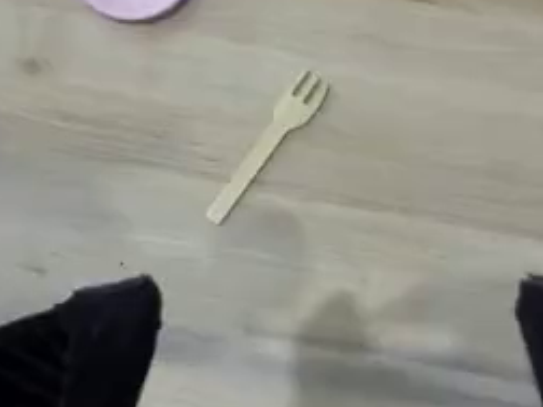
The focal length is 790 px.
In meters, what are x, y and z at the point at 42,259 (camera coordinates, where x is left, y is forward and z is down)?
(0.142, 0.504, 0.036)

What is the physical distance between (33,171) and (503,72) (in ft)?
0.990

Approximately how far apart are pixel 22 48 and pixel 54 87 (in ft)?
0.109

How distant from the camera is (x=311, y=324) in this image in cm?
48.2

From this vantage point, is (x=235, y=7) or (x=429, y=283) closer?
(x=429, y=283)

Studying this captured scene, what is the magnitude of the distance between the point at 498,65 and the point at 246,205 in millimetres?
181

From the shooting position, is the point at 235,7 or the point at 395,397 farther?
the point at 235,7

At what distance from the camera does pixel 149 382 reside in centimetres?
48.6

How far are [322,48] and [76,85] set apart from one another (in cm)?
15.7

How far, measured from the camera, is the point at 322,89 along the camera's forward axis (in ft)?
1.626

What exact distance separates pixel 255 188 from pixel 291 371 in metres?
0.116

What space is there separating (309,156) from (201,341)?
0.133 meters

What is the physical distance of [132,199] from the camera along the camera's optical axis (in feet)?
1.650

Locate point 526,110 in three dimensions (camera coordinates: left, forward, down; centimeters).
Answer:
(-16.0, 48.4, -5.8)

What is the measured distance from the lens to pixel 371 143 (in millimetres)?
492

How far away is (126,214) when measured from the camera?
0.502m

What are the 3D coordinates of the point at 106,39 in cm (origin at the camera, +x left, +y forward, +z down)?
(10.4, 51.7, -10.4)

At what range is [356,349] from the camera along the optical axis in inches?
18.77

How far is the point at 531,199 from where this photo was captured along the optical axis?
0.477m

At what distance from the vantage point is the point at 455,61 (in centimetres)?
49.2
